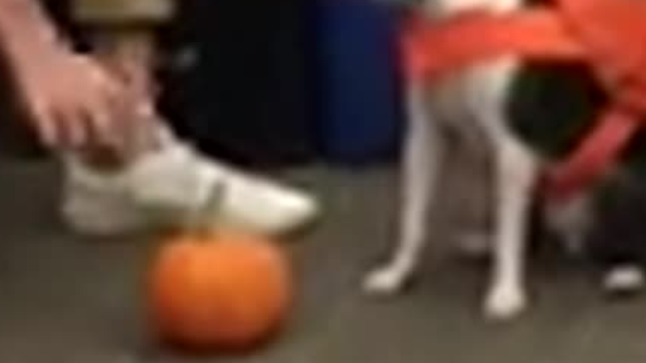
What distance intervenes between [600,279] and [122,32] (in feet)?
1.75

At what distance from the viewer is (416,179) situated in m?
1.93

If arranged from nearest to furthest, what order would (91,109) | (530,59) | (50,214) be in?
1. (91,109)
2. (530,59)
3. (50,214)

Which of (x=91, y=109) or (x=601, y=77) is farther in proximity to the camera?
(x=601, y=77)

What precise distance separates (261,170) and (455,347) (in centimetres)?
58

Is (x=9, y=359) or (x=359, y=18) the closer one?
(x=9, y=359)

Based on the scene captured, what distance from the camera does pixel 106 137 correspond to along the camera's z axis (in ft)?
5.25

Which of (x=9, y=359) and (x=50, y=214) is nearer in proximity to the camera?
(x=9, y=359)

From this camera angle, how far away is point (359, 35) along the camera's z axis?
2.32 metres

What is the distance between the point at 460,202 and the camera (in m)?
2.03

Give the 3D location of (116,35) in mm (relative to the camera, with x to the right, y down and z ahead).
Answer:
(-202, -143, 2137)

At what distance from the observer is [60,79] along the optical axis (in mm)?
1554

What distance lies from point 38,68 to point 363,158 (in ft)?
2.65

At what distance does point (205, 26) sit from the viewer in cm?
232

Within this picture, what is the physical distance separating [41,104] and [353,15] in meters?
0.80

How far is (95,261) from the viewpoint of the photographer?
2035mm

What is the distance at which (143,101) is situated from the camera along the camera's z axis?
80.8 inches

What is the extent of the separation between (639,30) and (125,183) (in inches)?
20.7

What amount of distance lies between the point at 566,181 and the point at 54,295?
46cm

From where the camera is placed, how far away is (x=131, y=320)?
6.12ft

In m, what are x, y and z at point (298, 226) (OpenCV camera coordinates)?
(-0.02, 0.04, 2.11)

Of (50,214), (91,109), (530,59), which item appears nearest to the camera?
(91,109)

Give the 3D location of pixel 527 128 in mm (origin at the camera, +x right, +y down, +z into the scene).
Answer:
(175, -45, 1863)
